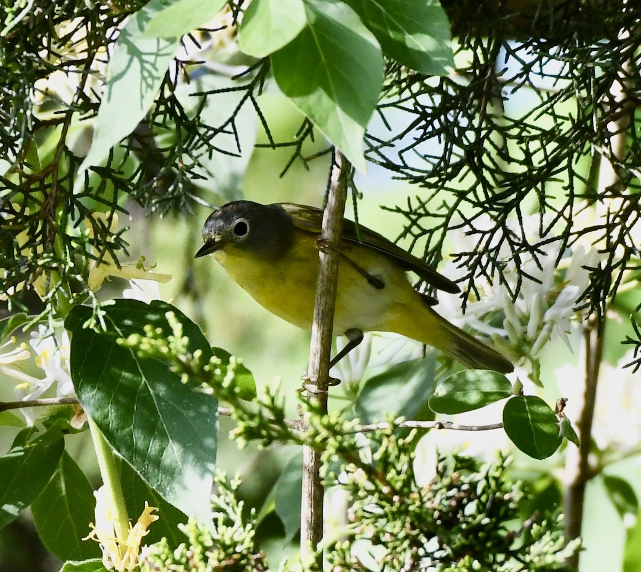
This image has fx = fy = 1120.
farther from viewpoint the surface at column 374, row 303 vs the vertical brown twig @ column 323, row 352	surface at column 374, row 303
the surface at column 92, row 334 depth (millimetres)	357
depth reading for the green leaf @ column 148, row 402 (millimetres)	351
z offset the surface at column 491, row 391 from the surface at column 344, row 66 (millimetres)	70
